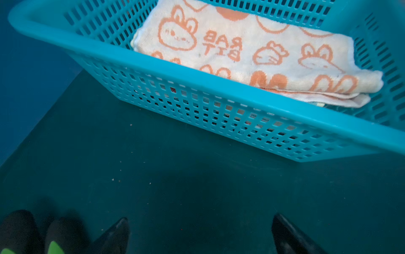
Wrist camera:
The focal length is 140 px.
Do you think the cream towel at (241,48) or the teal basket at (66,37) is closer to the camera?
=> I'd say the teal basket.
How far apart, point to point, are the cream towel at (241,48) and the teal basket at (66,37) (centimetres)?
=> About 18.6 centimetres apart.
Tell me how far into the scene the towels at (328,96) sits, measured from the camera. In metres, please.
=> Somewhere near 0.158 metres.
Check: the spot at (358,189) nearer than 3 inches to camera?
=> no
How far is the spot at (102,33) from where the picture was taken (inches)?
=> Approximately 7.3 inches.
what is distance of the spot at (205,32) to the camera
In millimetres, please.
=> The spot at (205,32) sits about 203 millimetres away.
